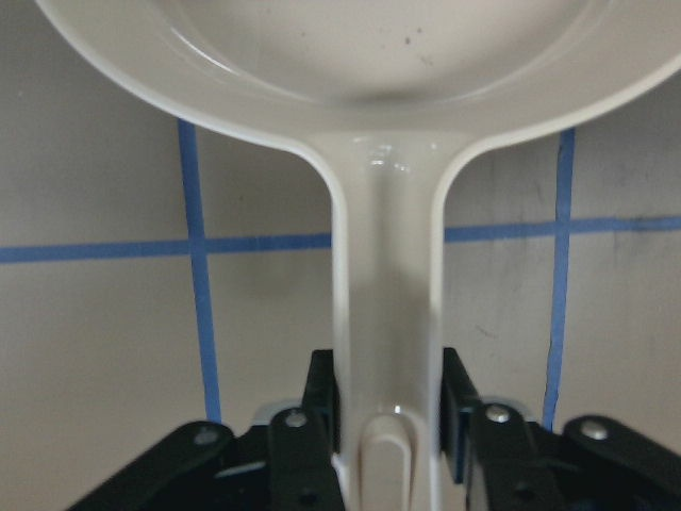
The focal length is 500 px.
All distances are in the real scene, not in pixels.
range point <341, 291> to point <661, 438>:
36.0 cm
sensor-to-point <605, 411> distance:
36.6 cm
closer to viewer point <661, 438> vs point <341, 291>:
point <341, 291>
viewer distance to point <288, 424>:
10.8 cm
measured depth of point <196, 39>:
17.4 cm
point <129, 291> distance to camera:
30.6 cm
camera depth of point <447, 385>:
13.3 cm
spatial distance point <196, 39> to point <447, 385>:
14.2 cm
